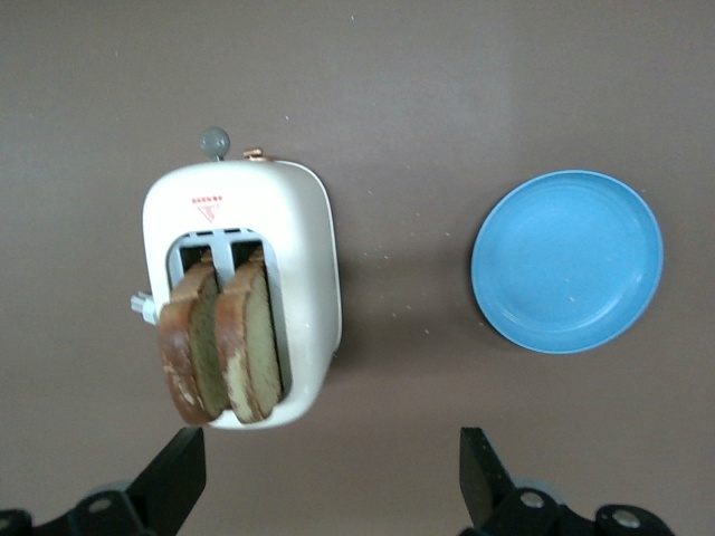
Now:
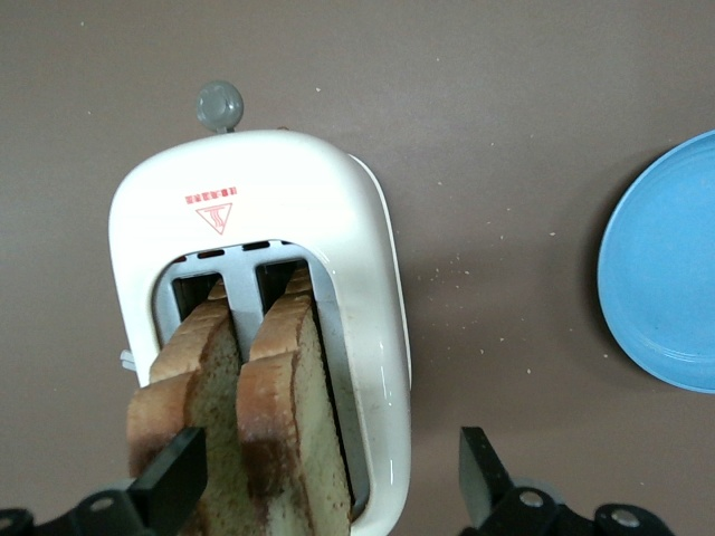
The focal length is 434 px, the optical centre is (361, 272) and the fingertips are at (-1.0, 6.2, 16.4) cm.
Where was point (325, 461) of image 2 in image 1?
[263, 355]
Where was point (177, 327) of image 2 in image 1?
[181, 276]
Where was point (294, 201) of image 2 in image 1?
[255, 206]
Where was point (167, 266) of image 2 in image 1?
[177, 239]
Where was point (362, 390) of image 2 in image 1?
[289, 320]
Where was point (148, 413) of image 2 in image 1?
[169, 315]
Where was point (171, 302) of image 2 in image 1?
[178, 260]
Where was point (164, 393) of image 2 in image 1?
[178, 306]
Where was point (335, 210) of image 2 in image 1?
[279, 213]
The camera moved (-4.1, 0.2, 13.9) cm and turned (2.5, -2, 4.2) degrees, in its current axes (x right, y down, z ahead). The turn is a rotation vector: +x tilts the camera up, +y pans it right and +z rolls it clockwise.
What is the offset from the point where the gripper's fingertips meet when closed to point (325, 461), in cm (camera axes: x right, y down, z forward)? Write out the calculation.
Same point in image 1: (263, 355)
Lens distortion: small
Corrected for the turn = (263, 355) rotated by (-2.5, 2, -4.2) degrees = (285, 381)
Parallax in y = 381 − 461 = -80 px
Pixels from centre = 381 − 272 = 109 px
Depth = (focal length × move down − pixels from centre × move ahead) / parallax = (434 × 0.2 − 109 × 13.9) / (-80) = (86.8 − 1515.1) / (-80) = -1428.3 / (-80) = 17.9 cm
Right of the camera = (x − centre x) × depth / focal length = (325 − 361) × 17.9 / 434 = -1.5 cm
Down from the camera = (y − centre y) × depth / focal length = (461 − 272) × 17.9 / 434 = 7.8 cm
Offset = (right, down, depth) − fingertips = (-1.5, 7.8, 17.9) − (-1.0, 6.2, 16.4) = (-0.5, 1.6, 1.5) cm
If I closed now, would that point be between the fingertips? maybe
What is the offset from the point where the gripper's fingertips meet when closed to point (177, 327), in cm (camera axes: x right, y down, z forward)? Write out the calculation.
Same point in image 1: (181, 276)
Lens distortion: small
Corrected for the turn = (181, 276) rotated by (-2.5, 2, -4.2) degrees = (200, 307)
Parallax in x = 200 − 177 = 23 px
Pixels from centre = 200 − 361 = -161 px
Depth = (focal length × move right − pixels from centre × move ahead) / parallax = (434 × (-4.1) − (-161) × 13.9) / 23 = (-1779.4 − (-2237.9)) / 23 = 458.5 / 23 = 19.9 cm
Right of the camera = (x − centre x) × depth / focal length = (177 − 361) × 19.9 / 434 = -8.4 cm
Down from the camera = (y − centre y) × depth / focal length = (327 − 272) × 19.9 / 434 = 2.5 cm
Offset = (right, down, depth) − fingertips = (-8.4, 2.5, 19.9) − (-1.0, 6.2, 16.4) = (-7.4, -3.7, 3.5) cm
If I closed now, would that point be between the fingertips? no
